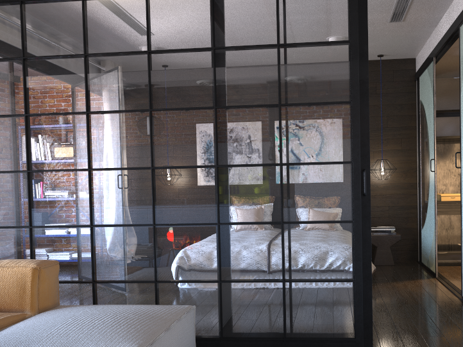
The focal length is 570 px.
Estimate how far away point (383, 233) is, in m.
7.492
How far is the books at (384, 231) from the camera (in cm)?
750.2
